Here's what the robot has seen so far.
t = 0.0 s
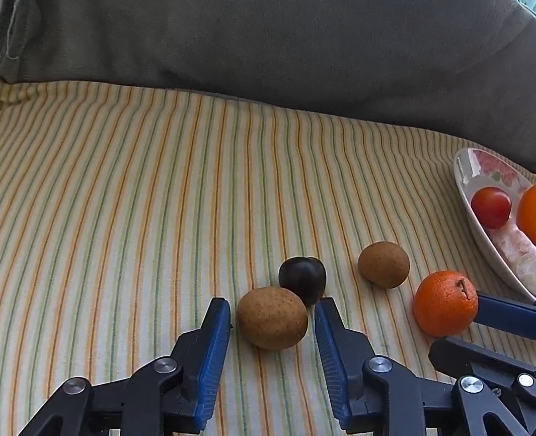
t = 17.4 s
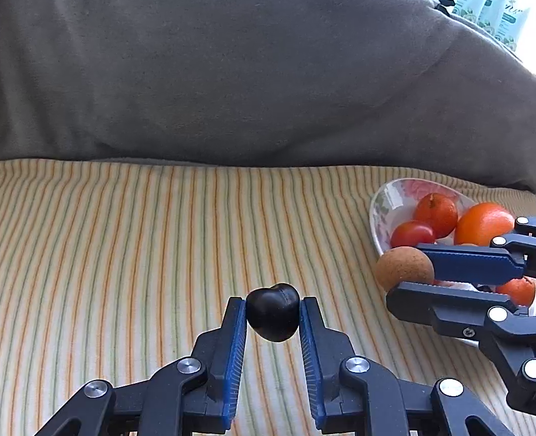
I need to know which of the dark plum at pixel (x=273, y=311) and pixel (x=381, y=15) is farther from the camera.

pixel (x=381, y=15)

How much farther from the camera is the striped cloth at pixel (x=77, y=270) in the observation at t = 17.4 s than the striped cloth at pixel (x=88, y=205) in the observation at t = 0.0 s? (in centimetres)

2.6 cm

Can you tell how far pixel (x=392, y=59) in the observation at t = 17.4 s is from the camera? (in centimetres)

22.1 cm

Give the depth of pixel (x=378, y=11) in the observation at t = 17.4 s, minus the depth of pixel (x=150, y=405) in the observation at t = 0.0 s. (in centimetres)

12.7 cm

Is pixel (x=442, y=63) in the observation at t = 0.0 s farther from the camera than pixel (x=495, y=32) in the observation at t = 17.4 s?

nope

